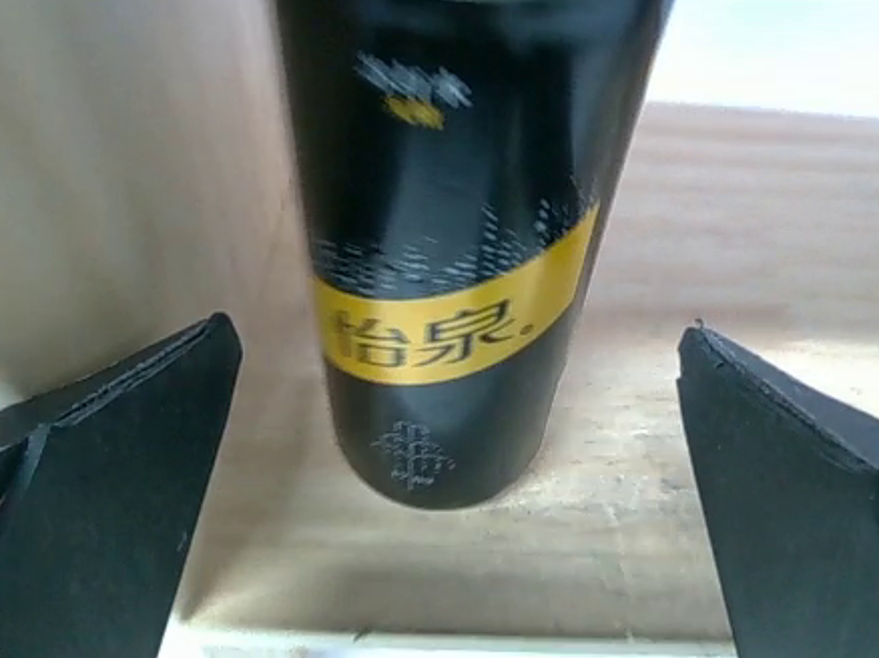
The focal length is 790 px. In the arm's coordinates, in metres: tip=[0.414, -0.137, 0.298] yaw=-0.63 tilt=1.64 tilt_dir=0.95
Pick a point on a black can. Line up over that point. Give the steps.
Black can: at (450, 223)
Spot straight below the gripper: (453, 341)
Gap right in the image ≈ -0.003 m
Gap up in the image ≈ -0.008 m, after correcting for the viewing angle (in raw pixels, the point is above the landing spot)
Image right, in the arm's axes = (cos(yaw), sin(yaw)) = (cos(-0.63), sin(-0.63)) = (0.808, -0.589)
Image up, in the arm's axes = (-sin(yaw), cos(yaw)) = (0.589, 0.808)
Move = gap right · image right + gap up · image up = -0.003 · (0.808, -0.589) + (-0.008) · (0.589, 0.808) = (-0.007, -0.005) m
Goal = tip + move = (0.414, -0.137) + (-0.007, -0.005) = (0.407, -0.142) m
Length of the move = √((-0.007)² + (-0.005)²) = 0.009 m
Already lined up (within 0.02 m)? 0.009 < 0.02, so yes
